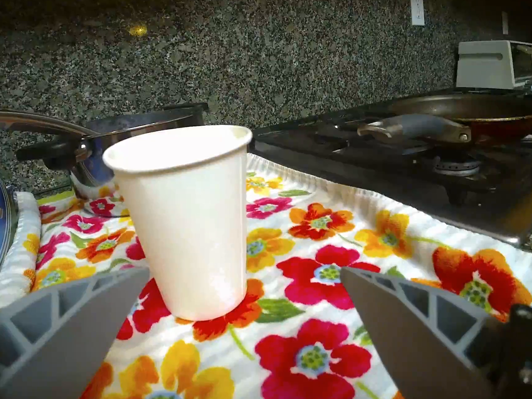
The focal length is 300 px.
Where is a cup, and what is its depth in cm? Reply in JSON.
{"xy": [187, 225], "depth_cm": 14.9}
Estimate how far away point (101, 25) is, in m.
0.51
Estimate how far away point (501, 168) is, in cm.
27.0
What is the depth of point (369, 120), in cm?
58.8
